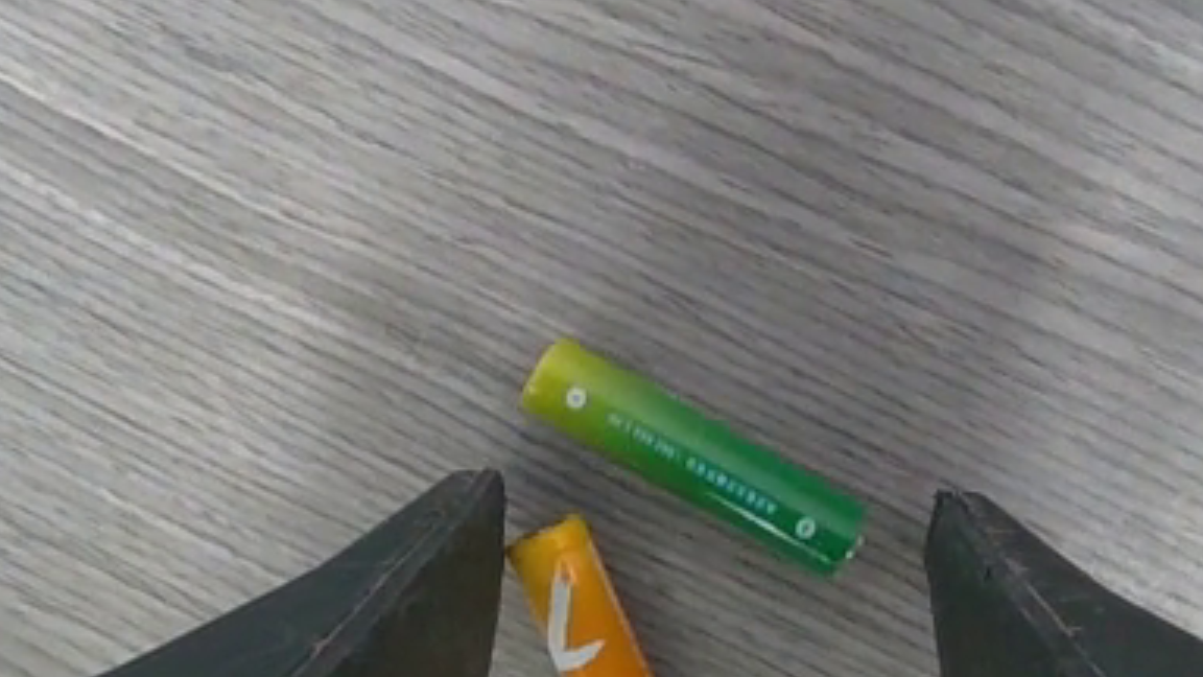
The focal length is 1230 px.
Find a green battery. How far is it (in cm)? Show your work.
Location: (581, 393)
Opposite edges: (537, 369), (856, 544)
Apparent size = sqrt((856 - 537)**2 + (544 - 369)**2) = 364 px
Actual size ~ 4.3 cm
Depth = focal length * actual size / apparent size = 1230 * 4.3 / 364 = 14.5 cm
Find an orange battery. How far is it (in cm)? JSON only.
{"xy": [593, 650], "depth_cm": 14.7}
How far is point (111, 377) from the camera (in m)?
0.16
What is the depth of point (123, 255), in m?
0.15
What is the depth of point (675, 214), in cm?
15.1
